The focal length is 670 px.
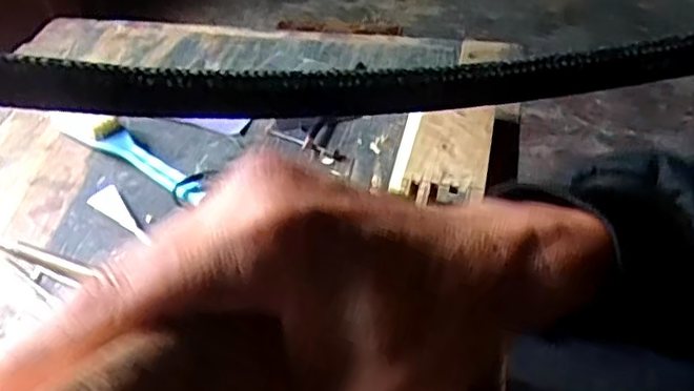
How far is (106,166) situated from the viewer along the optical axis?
2.174 feet

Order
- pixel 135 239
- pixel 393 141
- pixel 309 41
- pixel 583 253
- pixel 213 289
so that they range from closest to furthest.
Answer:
pixel 213 289 → pixel 583 253 → pixel 135 239 → pixel 393 141 → pixel 309 41

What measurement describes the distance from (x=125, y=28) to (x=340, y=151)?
0.376 metres

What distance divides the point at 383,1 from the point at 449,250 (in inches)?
70.48

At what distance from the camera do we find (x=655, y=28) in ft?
6.022

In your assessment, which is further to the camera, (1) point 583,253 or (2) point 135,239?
(2) point 135,239

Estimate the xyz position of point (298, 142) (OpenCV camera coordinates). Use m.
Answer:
(-0.049, -0.053, 0.671)

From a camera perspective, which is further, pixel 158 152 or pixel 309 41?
pixel 309 41

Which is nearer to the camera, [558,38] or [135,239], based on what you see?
[135,239]

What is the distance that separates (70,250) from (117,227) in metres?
0.043

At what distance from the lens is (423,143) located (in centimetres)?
60.9

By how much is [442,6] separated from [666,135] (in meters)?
0.681

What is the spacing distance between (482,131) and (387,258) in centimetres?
44.8

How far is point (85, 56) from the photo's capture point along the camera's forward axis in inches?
31.94

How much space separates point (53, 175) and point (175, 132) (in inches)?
4.90

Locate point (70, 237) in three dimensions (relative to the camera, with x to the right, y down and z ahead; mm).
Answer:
(-244, 37, 595)

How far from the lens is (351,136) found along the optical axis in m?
0.673

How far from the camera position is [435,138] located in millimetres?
612

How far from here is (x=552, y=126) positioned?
4.730ft

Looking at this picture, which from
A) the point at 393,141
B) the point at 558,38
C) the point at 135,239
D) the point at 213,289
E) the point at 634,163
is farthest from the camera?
the point at 558,38

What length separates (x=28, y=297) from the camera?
1.781 feet

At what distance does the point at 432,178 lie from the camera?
1.892 ft

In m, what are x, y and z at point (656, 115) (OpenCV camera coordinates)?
(0.715, -0.186, 1.552)
